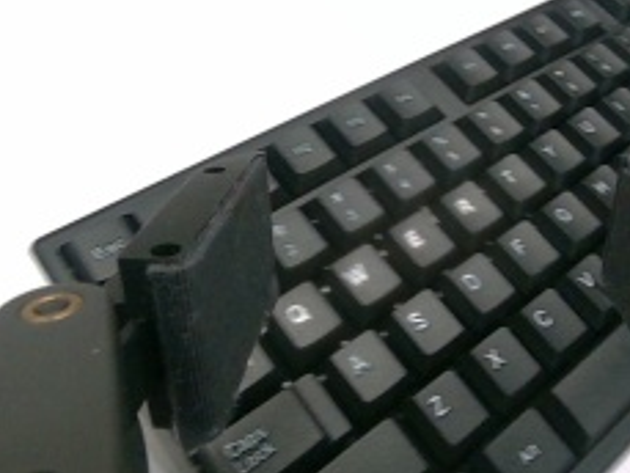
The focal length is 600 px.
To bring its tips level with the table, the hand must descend 64 millimetres.
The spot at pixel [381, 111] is 18 millimetres above the table.
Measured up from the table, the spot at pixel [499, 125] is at 21 millimetres.
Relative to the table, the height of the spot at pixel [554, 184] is 17 millimetres.
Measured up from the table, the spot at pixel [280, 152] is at 21 millimetres.
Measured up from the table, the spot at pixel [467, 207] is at 21 millimetres.
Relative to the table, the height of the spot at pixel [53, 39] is 0 millimetres.
